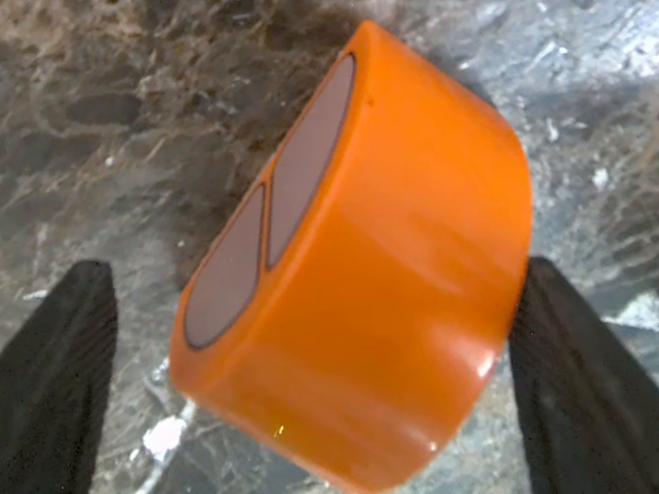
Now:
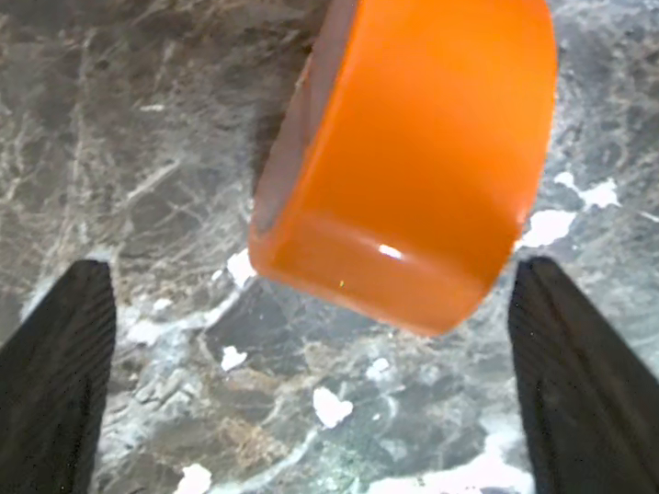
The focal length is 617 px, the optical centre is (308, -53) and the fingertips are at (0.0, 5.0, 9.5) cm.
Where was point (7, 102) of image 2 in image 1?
out of view
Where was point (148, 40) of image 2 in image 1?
[19, 227]
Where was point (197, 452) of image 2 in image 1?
out of view
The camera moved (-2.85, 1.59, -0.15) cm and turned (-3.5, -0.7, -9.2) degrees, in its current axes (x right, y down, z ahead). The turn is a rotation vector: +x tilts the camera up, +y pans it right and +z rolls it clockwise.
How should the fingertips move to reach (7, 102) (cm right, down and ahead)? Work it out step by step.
In image 1: out of view, so can't triangulate
Depth by eye ≈ 12.5 cm
Right of the camera ≈ -6.1 cm
Down from the camera ≈ 2.9 cm
From the fingertips = (right, down, depth) - fingertips = (-6.1, 2.9, 12.5) - (0.0, 5.0, 9.5) = (-6.1, -2.1, 3.0) cm
Between the fingers? no
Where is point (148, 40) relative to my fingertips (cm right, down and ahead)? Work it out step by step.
In image 1: (19, 227)
Lens distortion: small
Without the rotation = (19, 227) rotated by (3.5, 0.7, 9.2) degrees = (-2, 134)
Disparity in x = -2 - 148 = -150 px
Pixels from centre = -2 - 308 = -310 px
Depth = (focal length * move right - pixels from centre * move ahead) / disparity = (617 * (-2.85) - (-310) * (-0.15)) / (-150) = (-1758.45 - 46.5) / (-150) = -1804.95 / (-150) = 12.0 cm
Right of the camera = (x - centre x) * depth / focal length = (148 - 308) * 12.0 / 617 = -3.1 cm
Down from the camera = (y - centre y) * depth / focal length = (40 - (-53)) * 12.0 / 617 = 1.8 cm
From the fingertips = (right, down, depth) - fingertips = (-3.1, 1.8, 12.0) - (0.0, 5.0, 9.5) = (-3.1, -3.2, 2.5) cm
Between the fingers? no
